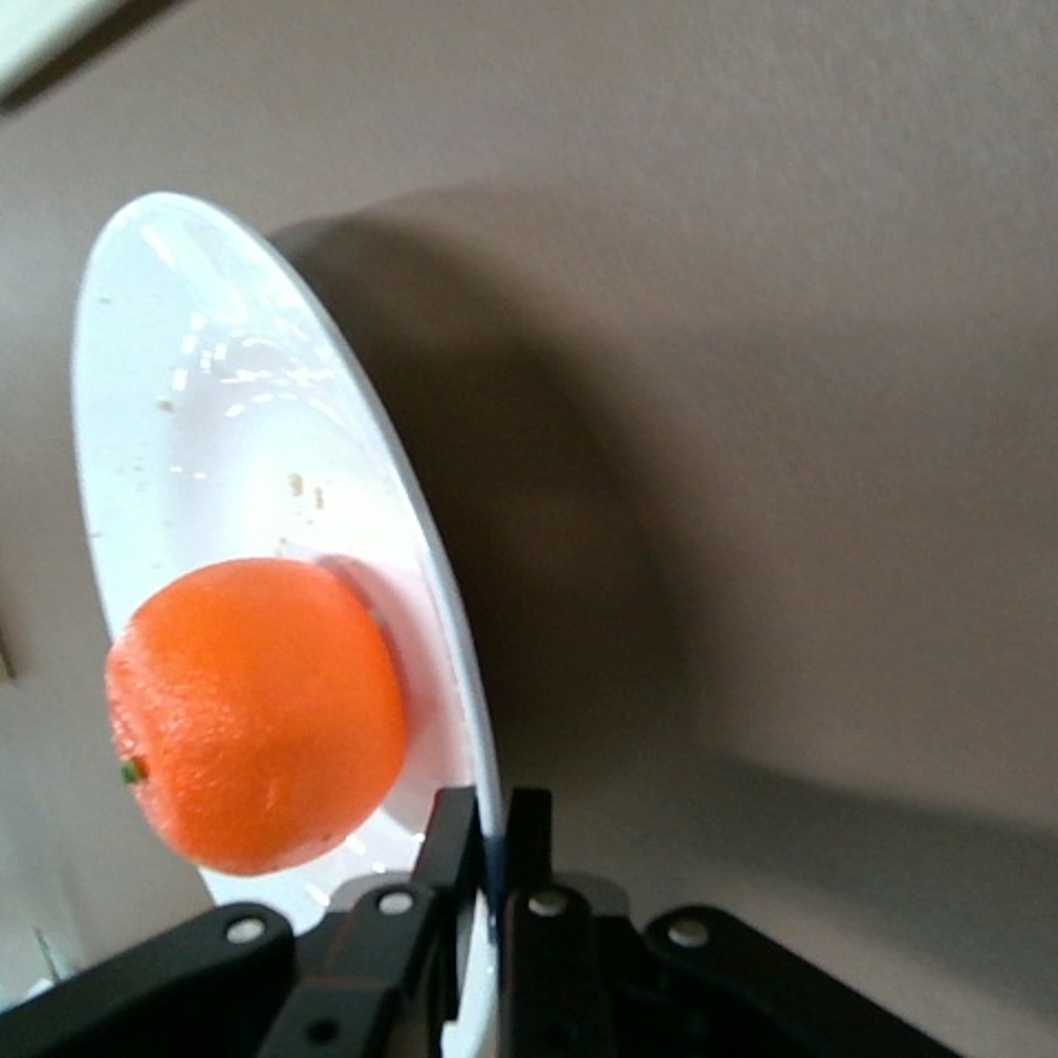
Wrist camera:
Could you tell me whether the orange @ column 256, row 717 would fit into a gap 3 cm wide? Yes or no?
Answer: no
